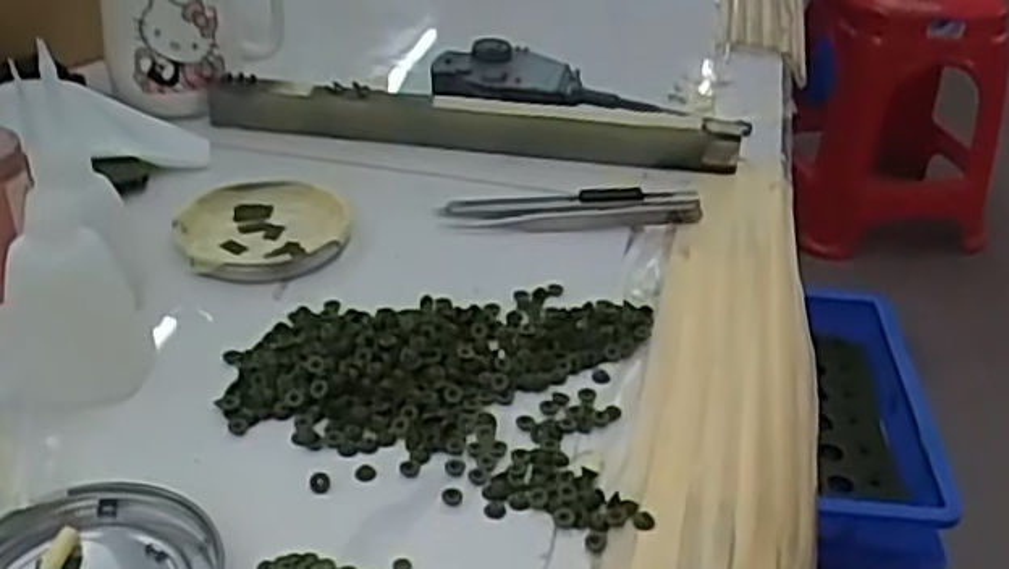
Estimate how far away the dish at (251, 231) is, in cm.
49.4
